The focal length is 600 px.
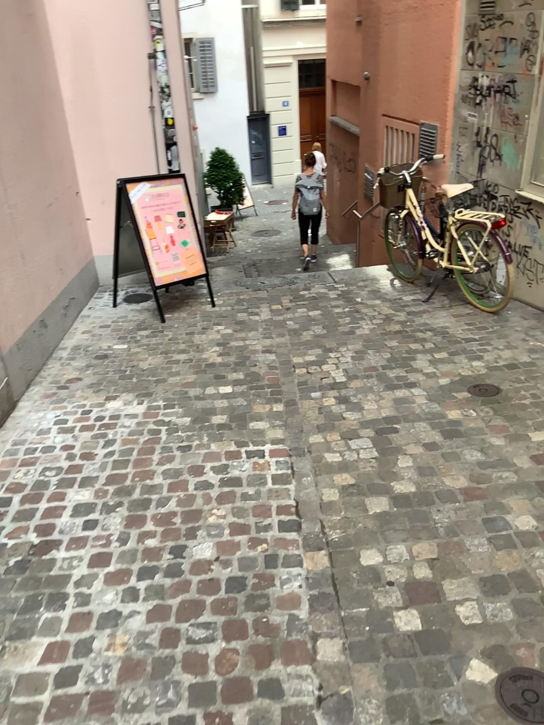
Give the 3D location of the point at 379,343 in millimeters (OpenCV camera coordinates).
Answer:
(762, -83, 4215)

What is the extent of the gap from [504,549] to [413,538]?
32cm

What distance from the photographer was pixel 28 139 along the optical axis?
13.3 feet

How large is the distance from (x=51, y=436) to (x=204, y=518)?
1149mm

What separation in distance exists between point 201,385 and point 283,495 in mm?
1258

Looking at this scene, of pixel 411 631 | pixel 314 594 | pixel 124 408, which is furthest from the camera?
pixel 124 408

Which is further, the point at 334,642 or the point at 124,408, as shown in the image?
the point at 124,408

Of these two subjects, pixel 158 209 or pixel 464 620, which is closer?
pixel 464 620

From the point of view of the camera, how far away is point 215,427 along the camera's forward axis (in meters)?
3.20

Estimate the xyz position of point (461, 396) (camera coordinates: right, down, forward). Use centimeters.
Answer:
(106, 23, 334)

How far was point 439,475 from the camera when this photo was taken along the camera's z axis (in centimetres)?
265

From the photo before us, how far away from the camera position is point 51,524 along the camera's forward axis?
8.14 feet

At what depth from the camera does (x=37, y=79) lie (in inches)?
181

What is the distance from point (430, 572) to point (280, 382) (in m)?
1.77

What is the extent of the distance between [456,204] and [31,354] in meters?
3.26

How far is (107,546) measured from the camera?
2336 millimetres

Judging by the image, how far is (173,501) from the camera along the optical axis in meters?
2.61

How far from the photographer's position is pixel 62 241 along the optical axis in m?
4.73

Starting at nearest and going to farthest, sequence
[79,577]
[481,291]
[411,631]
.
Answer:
[411,631]
[79,577]
[481,291]

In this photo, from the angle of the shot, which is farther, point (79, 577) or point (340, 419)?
point (340, 419)

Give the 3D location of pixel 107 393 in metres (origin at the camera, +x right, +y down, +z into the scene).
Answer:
(-0.98, 0.24, 3.63)

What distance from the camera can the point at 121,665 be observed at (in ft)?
5.95

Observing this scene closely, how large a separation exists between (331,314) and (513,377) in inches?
67.1
